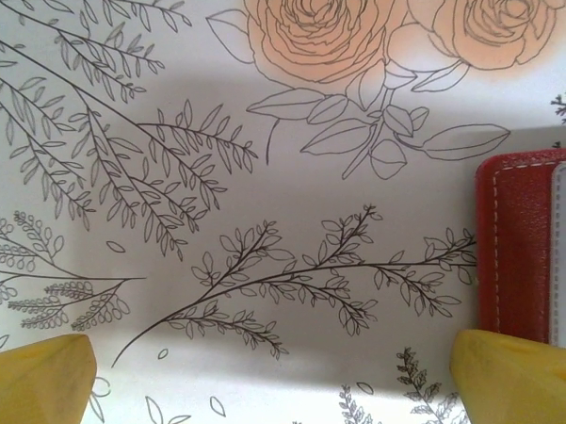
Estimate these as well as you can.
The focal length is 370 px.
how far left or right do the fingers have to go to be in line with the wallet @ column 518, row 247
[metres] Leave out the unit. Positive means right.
+0.056
